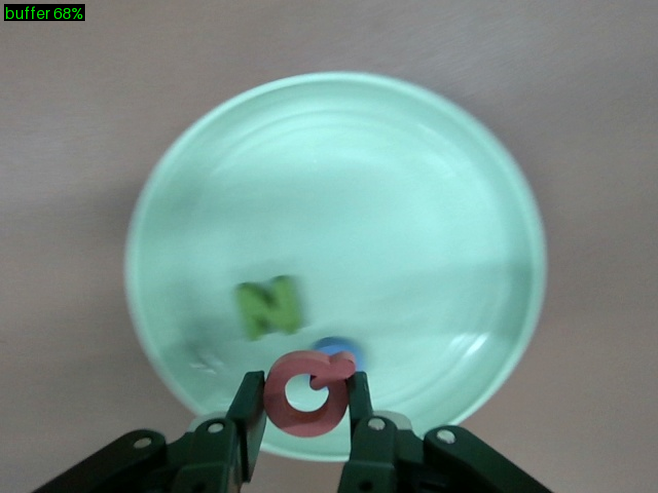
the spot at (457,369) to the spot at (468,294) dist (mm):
42
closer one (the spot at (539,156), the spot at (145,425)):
spot at (539,156)
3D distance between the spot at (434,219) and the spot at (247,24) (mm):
129
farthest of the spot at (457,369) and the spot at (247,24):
spot at (457,369)
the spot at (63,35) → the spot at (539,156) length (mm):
237
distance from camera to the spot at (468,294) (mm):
212
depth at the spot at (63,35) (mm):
186
